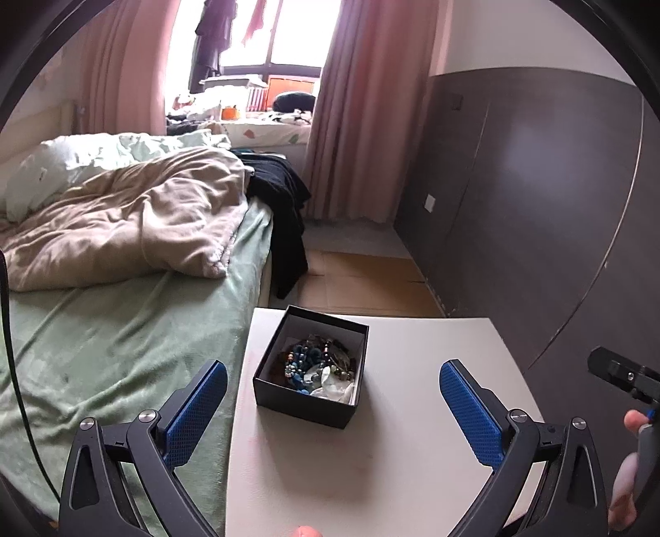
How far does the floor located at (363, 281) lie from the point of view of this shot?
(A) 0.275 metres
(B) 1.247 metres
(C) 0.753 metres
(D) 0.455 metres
B
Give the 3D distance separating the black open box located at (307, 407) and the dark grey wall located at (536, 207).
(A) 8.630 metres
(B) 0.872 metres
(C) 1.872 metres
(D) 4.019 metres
B
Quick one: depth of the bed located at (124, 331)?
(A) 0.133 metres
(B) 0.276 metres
B
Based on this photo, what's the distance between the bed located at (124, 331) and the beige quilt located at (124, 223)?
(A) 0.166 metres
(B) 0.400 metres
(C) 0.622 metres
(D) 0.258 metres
D
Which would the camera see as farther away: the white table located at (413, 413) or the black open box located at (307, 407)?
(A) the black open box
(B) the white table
B
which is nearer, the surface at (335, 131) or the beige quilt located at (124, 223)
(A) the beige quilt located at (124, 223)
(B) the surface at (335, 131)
A
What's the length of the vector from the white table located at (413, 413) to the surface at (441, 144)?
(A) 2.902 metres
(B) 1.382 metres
B
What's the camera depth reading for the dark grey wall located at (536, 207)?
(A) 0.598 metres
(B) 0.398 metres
A
